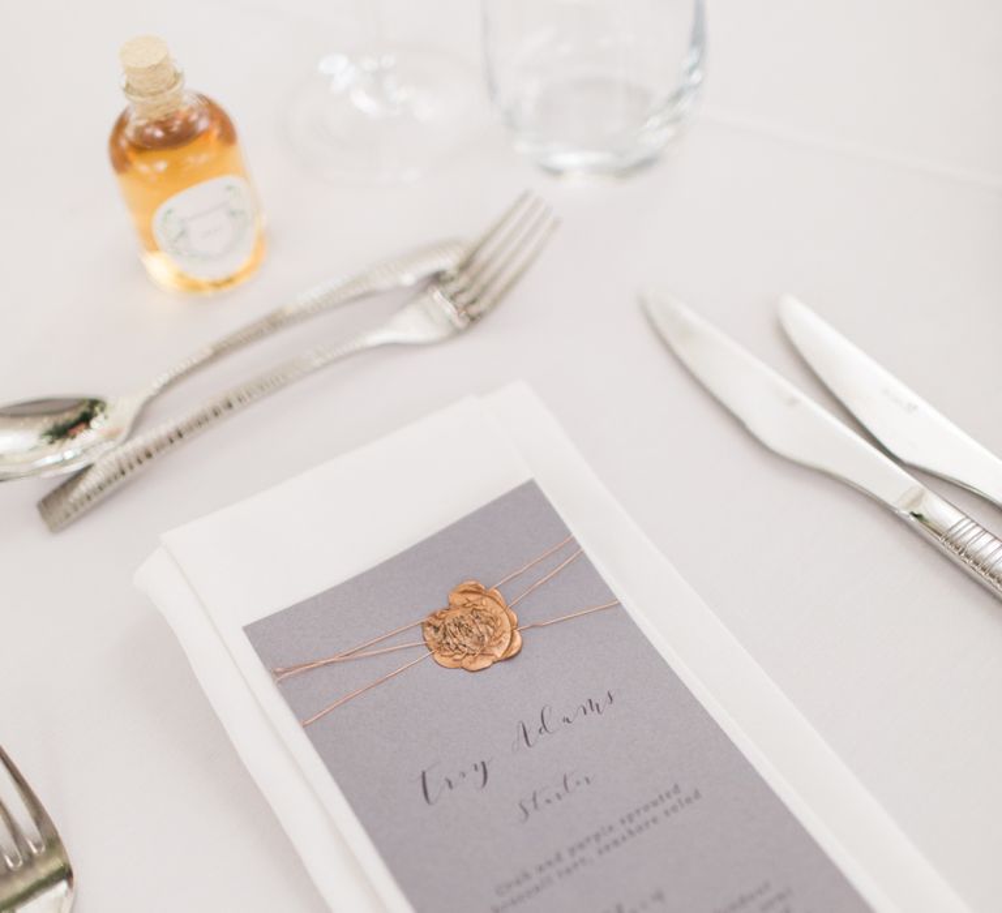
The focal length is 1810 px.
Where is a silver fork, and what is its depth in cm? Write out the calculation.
Position in the image: (398, 330)
Opposite edges: (42, 514), (555, 224)
Size in the image = √((555 - 42)² + (514 - 224)²) = 589 px
Physical size ≈ 18.7 cm
Depth = focal length · physical size / size in the image = 1810 · 18.7 / 589 = 57.5 cm
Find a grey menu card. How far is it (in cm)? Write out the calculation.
Position in the image: (538, 744)
Opposite edges: (287, 608), (861, 911)
Size in the image = √((861 - 287)² + (911 - 608)²) = 649 px
Physical size ≈ 16.6 cm
Depth = focal length · physical size / size in the image = 1810 · 16.6 / 649 = 46.3 cm
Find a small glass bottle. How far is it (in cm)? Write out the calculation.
Position in the image: (182, 178)
Opposite edges: (137, 39), (221, 287)
Size in the image = √((221 - 137)² + (287 - 39)²) = 262 px
Physical size ≈ 8.0 cm
Depth = focal length · physical size / size in the image = 1810 · 8.0 / 262 = 55.3 cm
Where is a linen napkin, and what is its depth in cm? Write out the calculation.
Position in the image: (403, 515)
Opposite edges: (168, 535), (958, 900)
Size in the image = √((958 - 168)² + (900 - 535)²) = 870 px
Physical size ≈ 23.7 cm
Depth = focal length · physical size / size in the image = 1810 · 23.7 / 870 = 49.3 cm
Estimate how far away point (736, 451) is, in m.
0.537
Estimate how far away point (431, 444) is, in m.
0.520
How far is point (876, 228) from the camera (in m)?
0.596
